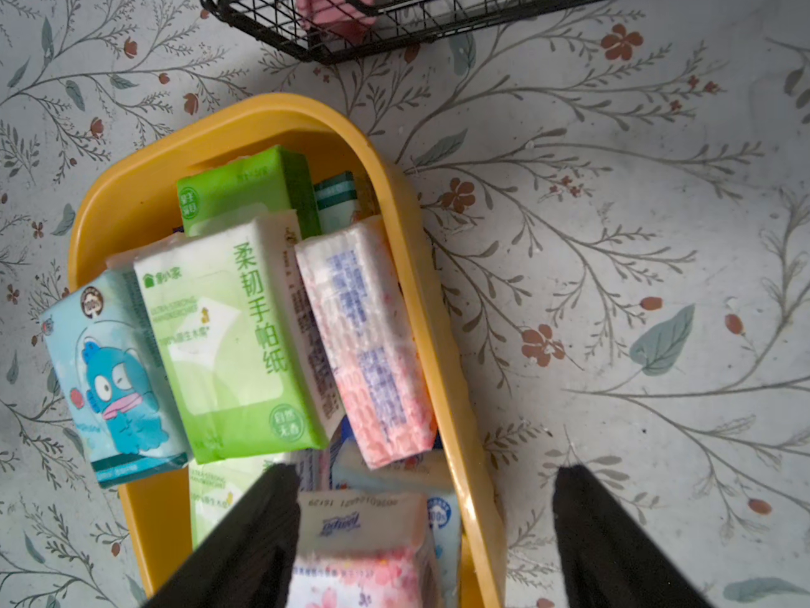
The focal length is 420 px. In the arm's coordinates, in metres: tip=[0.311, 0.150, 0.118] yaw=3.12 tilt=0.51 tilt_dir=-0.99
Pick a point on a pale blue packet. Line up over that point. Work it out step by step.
Pale blue packet: at (107, 362)
Going straight down, the gripper lands at: (505, 347)
Error right in the picture ≈ -0.135 m
Error up in the picture ≈ 0.006 m (measured parallel to the ground, though from here the point appears below the landing spot)
Picture right, in the arm's axes = (cos(yaw), sin(yaw)) = (cos(3.12), sin(3.12)) = (-1.000, 0.022)
Picture up, in the arm's axes = (-sin(yaw), cos(yaw)) = (-0.022, -1.000)
Move = error right × picture right + error up × picture up = -0.135 × (-1.000, 0.022) + 0.006 × (-0.022, -1.000) = (0.135, -0.009) m
New position = tip + move = (0.311, 0.150) + (0.135, -0.009) = (0.446, 0.141) m
Length of the move = √(0.135² + (-0.009)²) = 0.135 m
Lined up before the move (within 0.02 m)? 0.135 ≥ 0.02, so no
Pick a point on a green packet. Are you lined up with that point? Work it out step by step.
Green packet: at (223, 289)
Going straight down, the gripper lands at: (505, 347)
Error right in the picture ≈ -0.082 m
Error up in the picture ≈ 0.034 m
Picture right, in the arm's axes = (cos(yaw), sin(yaw)) = (cos(3.12), sin(3.12)) = (-1.000, 0.022)
Picture up, in the arm's axes = (-sin(yaw), cos(yaw)) = (-0.022, -1.000)
Move = error right × picture right + error up × picture up = -0.082 × (-1.000, 0.022) + 0.034 × (-0.022, -1.000) = (0.081, -0.036) m
New position = tip + move = (0.311, 0.150) + (0.081, -0.036) = (0.392, 0.114) m
Length of the move = √(0.081² + (-0.036)²) = 0.089 m
Lined up (within 0.02 m)? 0.089 ≥ 0.02, so no
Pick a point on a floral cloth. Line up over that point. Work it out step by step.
Floral cloth: at (725, 175)
Going straight down, the gripper lands at: (505, 347)
Error right in the picture ≈ 0.089 m
Error up in the picture ≈ 0.075 m
Picture right, in the arm's axes = (cos(yaw), sin(yaw)) = (cos(3.12), sin(3.12)) = (-1.000, 0.022)
Picture up, in the arm's axes = (-sin(yaw), cos(yaw)) = (-0.022, -1.000)
Move = error right × picture right + error up × picture up = 0.089 × (-1.000, 0.022) + 0.075 × (-0.022, -1.000) = (-0.091, -0.073) m
New position = tip + move = (0.311, 0.150) + (-0.091, -0.073) = (0.220, 0.077) m
Length of the move = √((-0.091)² + (-0.073)²) = 0.117 m
Lined up before the move (within 0.02 m)? 0.117 ≥ 0.02, so no
